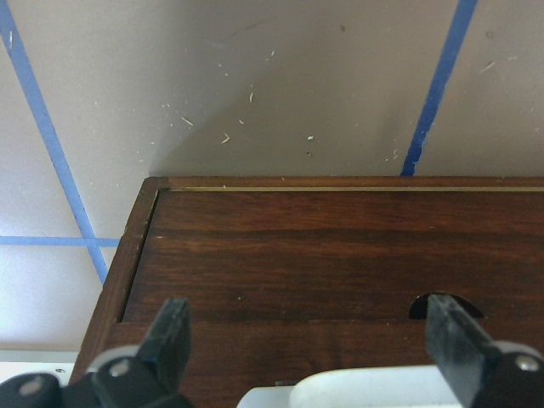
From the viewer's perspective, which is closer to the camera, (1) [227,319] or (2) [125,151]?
(1) [227,319]

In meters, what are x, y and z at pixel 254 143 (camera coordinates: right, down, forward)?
(-0.016, -0.039, 0.260)

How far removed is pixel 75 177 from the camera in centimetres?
27.7

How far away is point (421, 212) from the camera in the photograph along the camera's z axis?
10.09 inches

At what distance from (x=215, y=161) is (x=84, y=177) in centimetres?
9.4

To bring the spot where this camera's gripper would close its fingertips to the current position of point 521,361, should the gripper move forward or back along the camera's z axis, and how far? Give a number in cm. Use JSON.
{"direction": "back", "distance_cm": 6.3}

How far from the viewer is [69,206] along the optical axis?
0.296 meters

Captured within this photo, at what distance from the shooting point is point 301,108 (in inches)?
9.57

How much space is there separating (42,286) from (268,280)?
0.261m

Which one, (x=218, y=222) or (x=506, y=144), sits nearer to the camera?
(x=218, y=222)

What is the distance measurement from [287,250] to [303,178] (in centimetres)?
6.5

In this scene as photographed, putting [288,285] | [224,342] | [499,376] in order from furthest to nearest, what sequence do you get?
[288,285] → [224,342] → [499,376]

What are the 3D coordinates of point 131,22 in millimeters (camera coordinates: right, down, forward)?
(-77, -95, 208)

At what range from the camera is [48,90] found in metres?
0.233

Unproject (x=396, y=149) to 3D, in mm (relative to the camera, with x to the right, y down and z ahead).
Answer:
(79, -36, 265)

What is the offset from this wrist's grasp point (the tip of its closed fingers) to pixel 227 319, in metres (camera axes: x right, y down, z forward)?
(-0.037, 0.019, 0.037)

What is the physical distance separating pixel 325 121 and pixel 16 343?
422mm

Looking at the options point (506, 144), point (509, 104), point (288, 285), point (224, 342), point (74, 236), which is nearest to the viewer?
point (224, 342)

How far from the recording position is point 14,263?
341mm

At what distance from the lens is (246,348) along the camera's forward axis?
0.185 meters

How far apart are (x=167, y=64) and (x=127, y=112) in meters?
0.043

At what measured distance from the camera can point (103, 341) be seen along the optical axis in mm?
184

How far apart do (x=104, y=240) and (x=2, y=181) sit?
0.270 ft

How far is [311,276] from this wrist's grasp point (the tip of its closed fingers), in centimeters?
5.8

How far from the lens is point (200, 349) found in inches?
7.27

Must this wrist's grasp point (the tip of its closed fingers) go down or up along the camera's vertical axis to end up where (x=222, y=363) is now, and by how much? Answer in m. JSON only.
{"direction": "down", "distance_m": 0.034}

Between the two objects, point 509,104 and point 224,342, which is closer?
point 224,342
